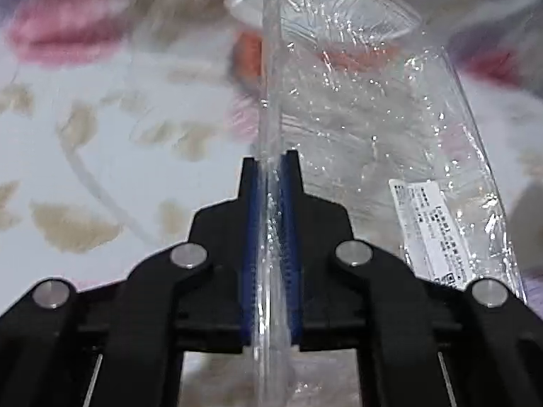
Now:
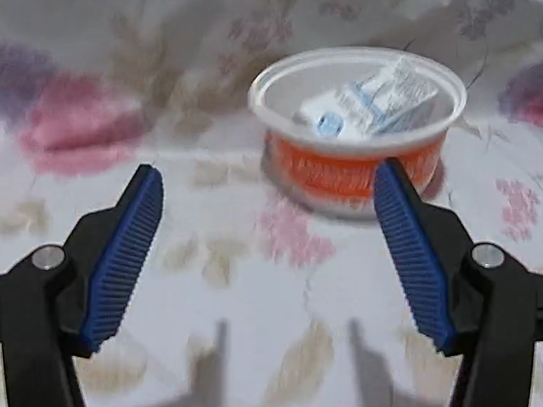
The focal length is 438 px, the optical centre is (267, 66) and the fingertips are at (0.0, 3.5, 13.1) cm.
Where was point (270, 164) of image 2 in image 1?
[238, 70]
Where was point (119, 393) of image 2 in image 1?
[97, 245]
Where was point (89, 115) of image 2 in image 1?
[76, 14]
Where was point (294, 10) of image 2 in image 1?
out of view
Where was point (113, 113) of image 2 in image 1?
[99, 13]
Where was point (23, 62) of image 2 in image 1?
out of view
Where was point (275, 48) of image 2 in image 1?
out of view
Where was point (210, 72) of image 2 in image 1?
out of view
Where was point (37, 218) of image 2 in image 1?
[21, 99]
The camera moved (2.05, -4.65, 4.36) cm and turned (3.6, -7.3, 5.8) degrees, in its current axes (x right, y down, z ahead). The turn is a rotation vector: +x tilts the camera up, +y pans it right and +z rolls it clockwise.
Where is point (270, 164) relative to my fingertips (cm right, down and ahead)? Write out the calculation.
In image 1: (238, 70)
Lens distortion: small
Corrected for the turn = (238, 70) rotated by (-3.6, 7.3, -5.8) degrees = (296, 98)
Disparity in y = 98 − 164 = -66 px
Pixels from centre = 98 − 66 = 32 px
Depth = (focal length × move down − pixels from centre × move ahead) / disparity = (438 × (-4.65) − 32 × 4.36) / (-66) = (-2036.7 − 139.52) / (-66) = -2176.22 / (-66) = 33.0 cm
Right of the camera ≈ 0.3 cm
Down from the camera ≈ 7.6 cm
From the fingertips = (right, down, depth) − fingertips = (0.3, 7.6, 33.0) − (0.0, 3.5, 13.1) = (0.3, 4.1, 19.9) cm
Between the fingers? no
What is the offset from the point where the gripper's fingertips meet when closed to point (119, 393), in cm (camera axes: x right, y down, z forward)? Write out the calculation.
In image 1: (97, 245)
Lens distortion: too large to triangulate
Estimated depth ≈ 16.6 cm
Right of the camera ≈ -7.5 cm
Down from the camera ≈ 16.6 cm
From the fingertips = (right, down, depth) − fingertips = (-7.5, 16.6, 16.6) − (0.0, 3.5, 13.1) = (-7.5, 13.1, 3.5) cm
Between the fingers? no
